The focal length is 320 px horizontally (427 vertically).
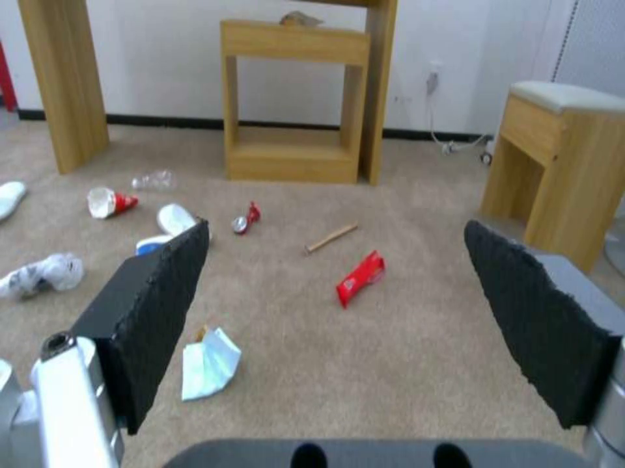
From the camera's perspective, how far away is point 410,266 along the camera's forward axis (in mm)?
1003

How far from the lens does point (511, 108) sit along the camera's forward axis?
3.804ft

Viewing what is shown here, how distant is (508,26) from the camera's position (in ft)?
6.188

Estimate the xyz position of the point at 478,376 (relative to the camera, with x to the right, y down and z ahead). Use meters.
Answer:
(0.376, 0.246, 0.706)

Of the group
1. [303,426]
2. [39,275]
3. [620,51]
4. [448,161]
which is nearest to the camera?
[303,426]

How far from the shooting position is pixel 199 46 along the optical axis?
1.764 metres

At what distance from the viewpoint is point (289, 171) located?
139.2 centimetres

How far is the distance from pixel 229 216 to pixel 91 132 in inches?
34.84

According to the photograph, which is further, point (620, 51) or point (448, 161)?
point (448, 161)

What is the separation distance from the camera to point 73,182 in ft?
4.129

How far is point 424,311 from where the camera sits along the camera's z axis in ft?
2.788

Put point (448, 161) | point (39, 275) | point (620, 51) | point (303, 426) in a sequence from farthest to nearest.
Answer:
point (448, 161) → point (620, 51) → point (39, 275) → point (303, 426)

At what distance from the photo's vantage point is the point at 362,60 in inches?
49.45

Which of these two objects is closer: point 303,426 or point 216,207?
point 303,426

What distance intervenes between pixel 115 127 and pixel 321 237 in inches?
58.18

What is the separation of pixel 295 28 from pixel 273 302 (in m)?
0.818

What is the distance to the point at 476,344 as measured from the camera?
77.8 centimetres

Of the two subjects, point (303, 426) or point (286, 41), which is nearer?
point (303, 426)

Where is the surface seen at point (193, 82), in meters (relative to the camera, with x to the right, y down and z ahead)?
(-0.706, -0.669, 1.824)

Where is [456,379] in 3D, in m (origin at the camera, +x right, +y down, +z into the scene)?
(0.322, 0.248, 0.696)

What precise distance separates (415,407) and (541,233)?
2.274 ft

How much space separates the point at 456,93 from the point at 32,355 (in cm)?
221.9

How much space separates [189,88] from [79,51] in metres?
0.553
